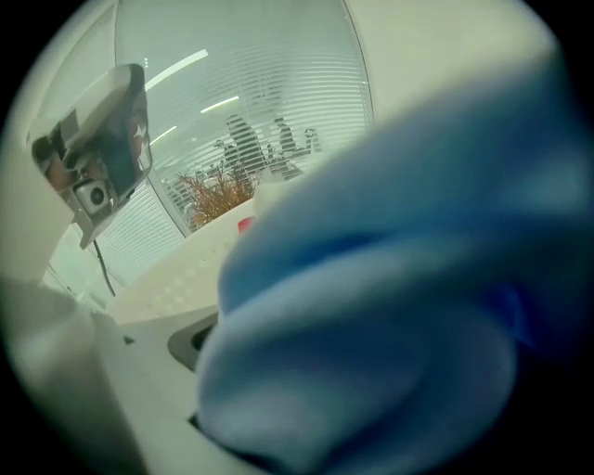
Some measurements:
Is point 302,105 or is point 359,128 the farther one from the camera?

point 359,128

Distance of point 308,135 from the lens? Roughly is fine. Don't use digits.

fifty-four centimetres

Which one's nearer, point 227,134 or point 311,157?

point 227,134

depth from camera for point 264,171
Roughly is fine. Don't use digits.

fifty-nine centimetres

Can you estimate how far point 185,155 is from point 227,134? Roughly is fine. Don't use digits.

twenty-one centimetres

